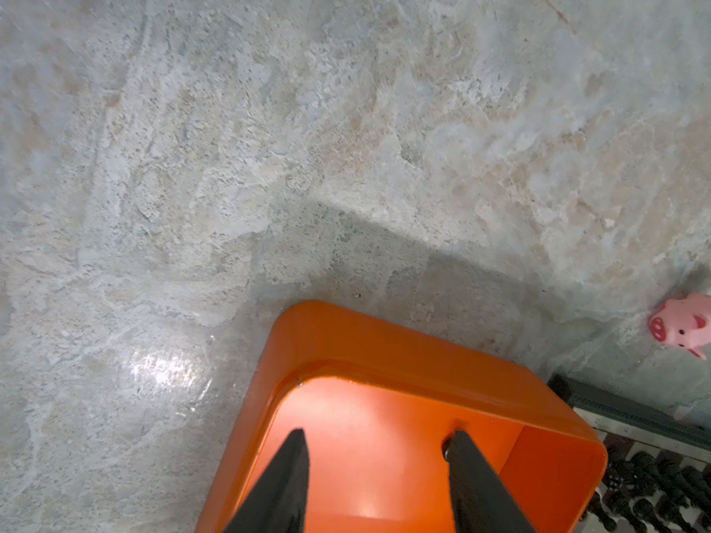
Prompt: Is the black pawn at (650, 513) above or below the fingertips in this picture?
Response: The black pawn at (650, 513) appears below the fingertips in the picture.

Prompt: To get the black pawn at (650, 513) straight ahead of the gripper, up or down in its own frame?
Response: For pointing at the black pawn at (650, 513), the required vertical shift in the gripper's own frame is down.

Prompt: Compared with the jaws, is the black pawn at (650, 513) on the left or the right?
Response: I'm going with right.

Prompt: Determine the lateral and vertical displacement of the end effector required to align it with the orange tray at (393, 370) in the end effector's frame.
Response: It's 0.8 cm to the right and 2.9 cm down.

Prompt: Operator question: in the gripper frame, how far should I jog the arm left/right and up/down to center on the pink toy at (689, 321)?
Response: Aligning the claw with the pink toy at (689, 321) in the end effector's frame takes 20.8 cm to the right and 6.4 cm down.

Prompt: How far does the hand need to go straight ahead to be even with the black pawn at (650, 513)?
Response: About 9.5 cm along the axis.

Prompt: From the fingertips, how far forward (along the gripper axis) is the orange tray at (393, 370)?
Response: Estimated 5.4 cm.

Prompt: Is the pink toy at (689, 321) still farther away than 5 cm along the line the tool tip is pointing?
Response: yes

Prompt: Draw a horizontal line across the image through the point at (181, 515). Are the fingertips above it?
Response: Yes.

